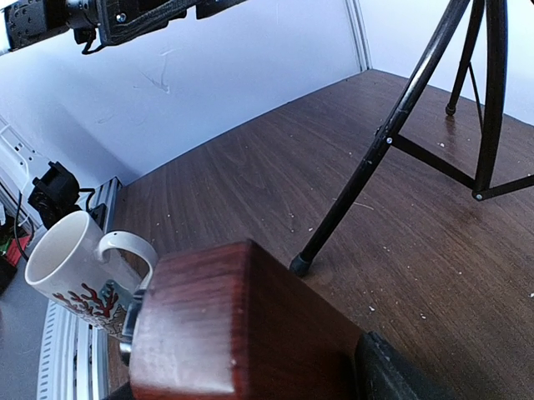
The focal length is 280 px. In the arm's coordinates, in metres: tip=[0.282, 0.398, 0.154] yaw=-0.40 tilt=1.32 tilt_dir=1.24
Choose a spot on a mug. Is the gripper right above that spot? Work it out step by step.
Mug: at (77, 267)
Spot straight below the gripper: (275, 349)
Gap right in the picture ≈ -0.175 m
Gap up in the picture ≈ 0.079 m
Picture right, in the arm's axes = (cos(yaw), sin(yaw)) = (cos(-0.40), sin(-0.40)) = (0.921, -0.389)
Picture up, in the arm's axes = (-sin(yaw), cos(yaw)) = (0.389, 0.921)
Move = gap right × picture right + gap up × picture up = -0.175 × (0.921, -0.389) + 0.079 × (0.389, 0.921) = (-0.130, 0.141) m
Goal = tip + move = (0.282, 0.398) + (-0.130, 0.141) = (0.152, 0.539) m
Distance to move = √((-0.130)² + 0.141²) = 0.192 m
Lined up (within 0.02 m)? 0.192 ≥ 0.02, so no
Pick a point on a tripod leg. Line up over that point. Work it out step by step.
Tripod leg: at (371, 156)
Spot straight below the gripper: (275, 349)
Gap right in the picture ≈ 0.072 m
Gap up in the picture ≈ 0.141 m
Picture right, in the arm's axes = (cos(yaw), sin(yaw)) = (cos(-0.40), sin(-0.40)) = (0.921, -0.389)
Picture up, in the arm's axes = (-sin(yaw), cos(yaw)) = (0.389, 0.921)
Move = gap right × picture right + gap up × picture up = 0.072 × (0.921, -0.389) + 0.141 × (0.389, 0.921) = (0.121, 0.102) m
Goal = tip + move = (0.282, 0.398) + (0.121, 0.102) = (0.403, 0.500) m
Distance to move = √(0.121² + 0.102²) = 0.158 m
Lined up before the move (within 0.02 m)? 0.158 ≥ 0.02, so no
